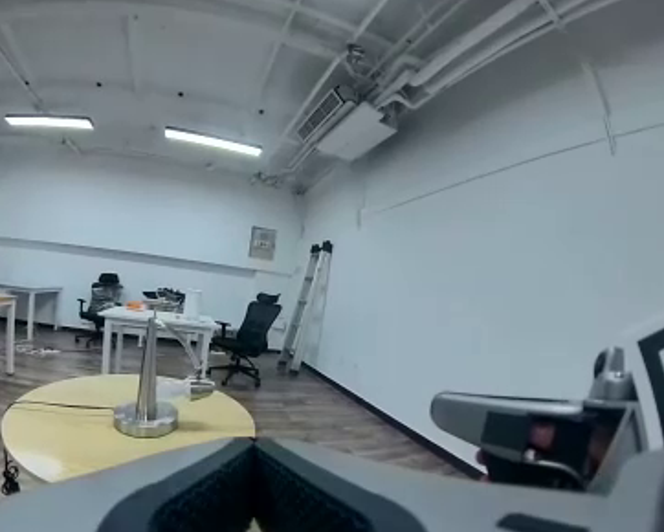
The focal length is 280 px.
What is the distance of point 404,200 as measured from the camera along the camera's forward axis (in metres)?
2.92

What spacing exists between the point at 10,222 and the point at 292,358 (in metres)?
5.30

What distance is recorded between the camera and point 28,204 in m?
2.79

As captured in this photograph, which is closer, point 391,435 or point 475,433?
point 475,433

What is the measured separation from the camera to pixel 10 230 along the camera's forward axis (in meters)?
2.60

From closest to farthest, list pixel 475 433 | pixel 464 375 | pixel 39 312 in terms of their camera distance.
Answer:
pixel 475 433, pixel 464 375, pixel 39 312

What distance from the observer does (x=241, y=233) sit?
4550mm

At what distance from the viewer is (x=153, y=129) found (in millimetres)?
3381

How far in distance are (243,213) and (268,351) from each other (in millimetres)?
2490

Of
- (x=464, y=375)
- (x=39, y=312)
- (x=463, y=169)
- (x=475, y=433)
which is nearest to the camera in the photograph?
(x=475, y=433)

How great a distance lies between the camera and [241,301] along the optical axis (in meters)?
4.50

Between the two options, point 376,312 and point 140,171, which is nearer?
point 376,312

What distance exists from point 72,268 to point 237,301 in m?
2.87

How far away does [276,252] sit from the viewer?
15.847 feet

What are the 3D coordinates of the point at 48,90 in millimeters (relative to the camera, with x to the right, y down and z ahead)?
(-3421, -2524, 2126)

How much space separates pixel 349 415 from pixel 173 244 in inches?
142.33

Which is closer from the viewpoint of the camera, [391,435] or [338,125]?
[391,435]

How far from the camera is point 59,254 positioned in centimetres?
306.3

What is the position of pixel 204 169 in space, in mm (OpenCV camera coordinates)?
(-2088, -1718, 4322)

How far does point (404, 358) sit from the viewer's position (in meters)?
2.53

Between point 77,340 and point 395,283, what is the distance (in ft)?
13.80

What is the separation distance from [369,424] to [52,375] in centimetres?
305.0

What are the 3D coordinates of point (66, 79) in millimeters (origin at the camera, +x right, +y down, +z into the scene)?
(-3009, -2507, 2112)
